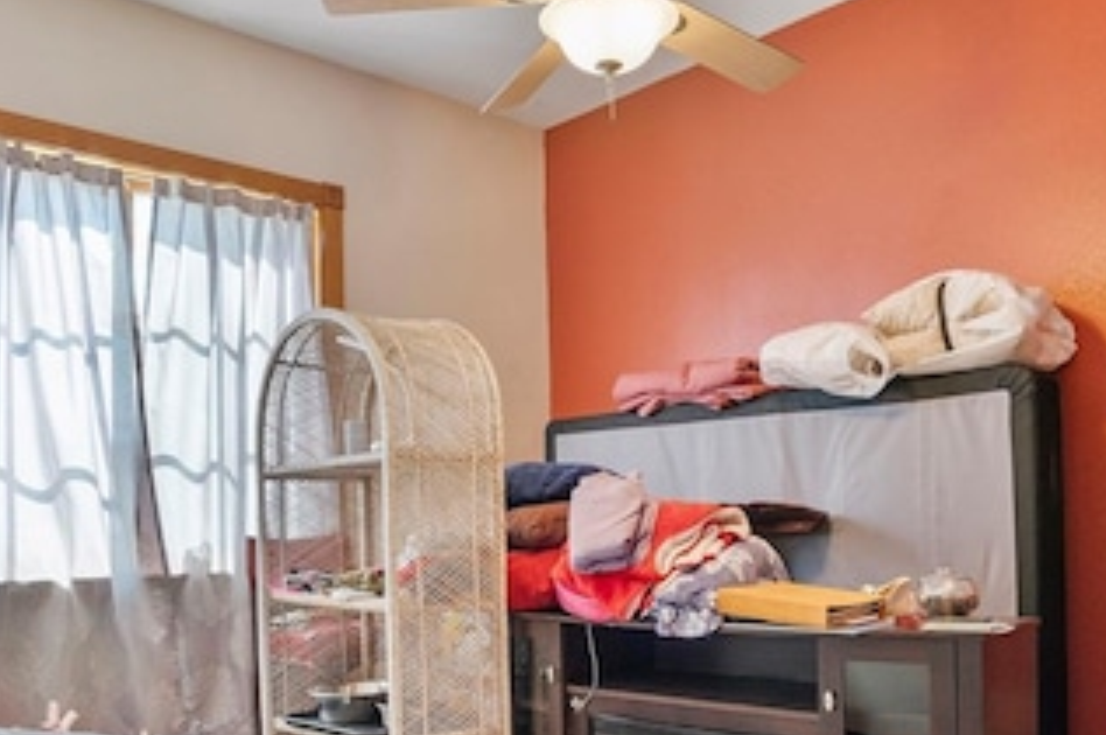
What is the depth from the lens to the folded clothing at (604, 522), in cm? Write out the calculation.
Edges: (607, 472), (607, 572)
Physical span parallel to the image plane: about 26.9 cm
Span in pixels = 572 - 472 = 100 px
Focal length: about 1030 px
Distance from the camera = focal length * physical span / span in pixels = 1030 * 26.9 / 100 = 277.1 cm
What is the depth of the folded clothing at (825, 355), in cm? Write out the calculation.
Edges: (759, 350), (894, 370)
Physical span parallel to the image plane: about 40.1 cm
Span in pixels = sqrt((894 - 759)^2 + (370 - 350)^2) = 136 px
Distance from the camera = focal length * physical span / span in pixels = 1030 * 40.1 / 136 = 303.7 cm
